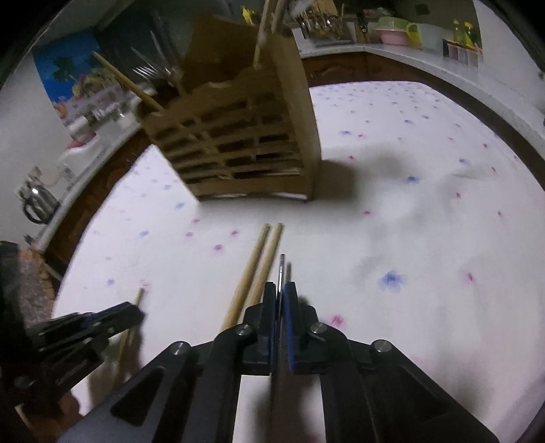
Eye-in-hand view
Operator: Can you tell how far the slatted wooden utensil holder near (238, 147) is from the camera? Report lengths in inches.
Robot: About 6.2 inches
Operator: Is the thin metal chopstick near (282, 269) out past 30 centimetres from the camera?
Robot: Nope
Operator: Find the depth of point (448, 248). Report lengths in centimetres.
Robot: About 11.2 centimetres
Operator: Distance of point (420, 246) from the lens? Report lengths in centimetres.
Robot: About 12.1 centimetres
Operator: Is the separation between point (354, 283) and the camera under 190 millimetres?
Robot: Yep
